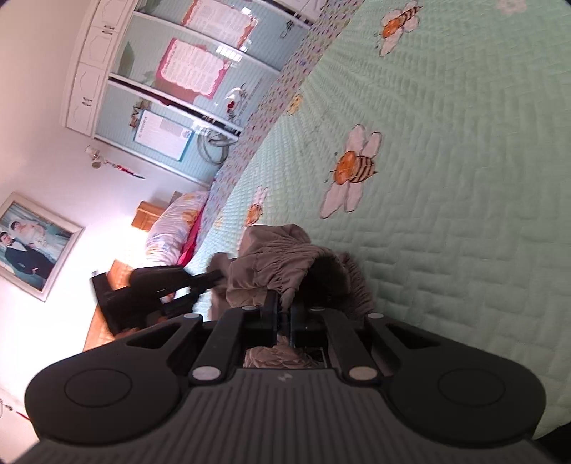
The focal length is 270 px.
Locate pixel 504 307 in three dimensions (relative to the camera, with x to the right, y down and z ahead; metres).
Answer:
(0.132, 0.044, 0.119)

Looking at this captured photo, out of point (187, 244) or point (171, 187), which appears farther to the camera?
point (171, 187)

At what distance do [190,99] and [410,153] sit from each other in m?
2.426

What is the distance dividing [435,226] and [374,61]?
359 mm

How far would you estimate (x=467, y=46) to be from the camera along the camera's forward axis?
0.194 m

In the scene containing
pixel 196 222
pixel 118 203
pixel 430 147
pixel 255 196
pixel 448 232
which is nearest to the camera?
pixel 448 232

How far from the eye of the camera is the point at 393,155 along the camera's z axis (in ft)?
0.893

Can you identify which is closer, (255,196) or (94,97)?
(255,196)

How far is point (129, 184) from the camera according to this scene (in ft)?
7.134

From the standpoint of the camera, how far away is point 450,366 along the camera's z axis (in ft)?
0.170

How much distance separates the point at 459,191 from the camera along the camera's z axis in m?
0.180

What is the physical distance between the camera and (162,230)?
1485mm

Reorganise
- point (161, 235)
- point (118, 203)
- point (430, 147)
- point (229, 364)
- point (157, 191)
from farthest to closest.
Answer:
point (157, 191) > point (118, 203) > point (161, 235) > point (430, 147) > point (229, 364)

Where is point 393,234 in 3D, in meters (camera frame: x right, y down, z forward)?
(0.097, -0.001, 0.233)

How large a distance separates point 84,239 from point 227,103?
5.558 ft

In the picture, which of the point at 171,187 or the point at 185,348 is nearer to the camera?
the point at 185,348

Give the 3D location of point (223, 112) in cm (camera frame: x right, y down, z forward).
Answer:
(-59.9, -113.0, 225.0)

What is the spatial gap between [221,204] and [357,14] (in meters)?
1.006

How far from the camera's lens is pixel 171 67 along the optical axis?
186.9cm

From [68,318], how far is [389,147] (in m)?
1.926

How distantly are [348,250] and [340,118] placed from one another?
260 millimetres

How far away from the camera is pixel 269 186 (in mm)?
641

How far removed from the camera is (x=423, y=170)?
22.3cm
